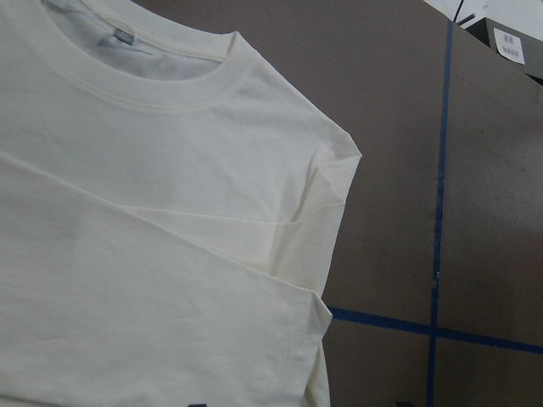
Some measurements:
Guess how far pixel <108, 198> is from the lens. ~27.6 cm
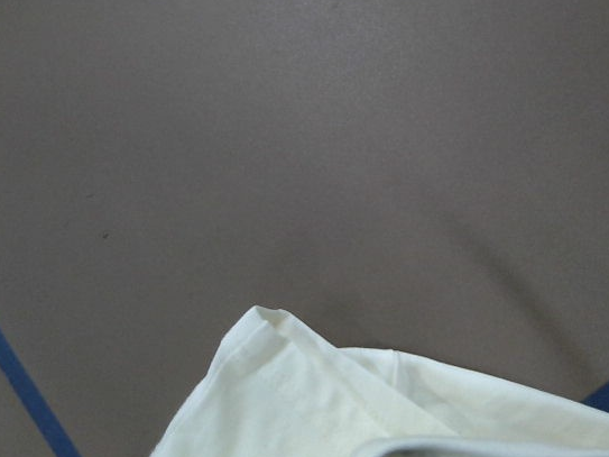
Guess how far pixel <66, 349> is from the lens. ~24.8 cm
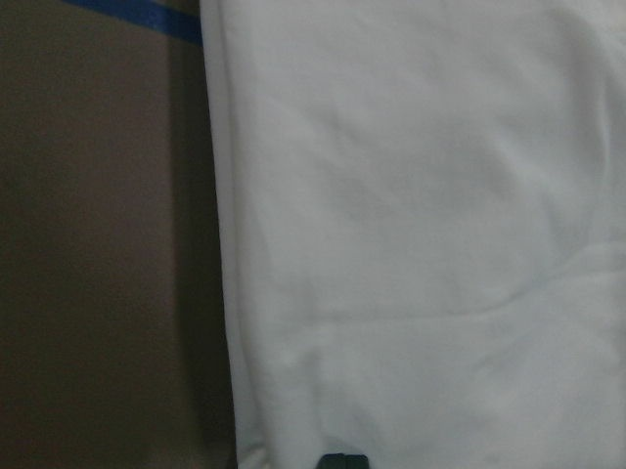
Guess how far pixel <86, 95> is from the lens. ~15.0 cm
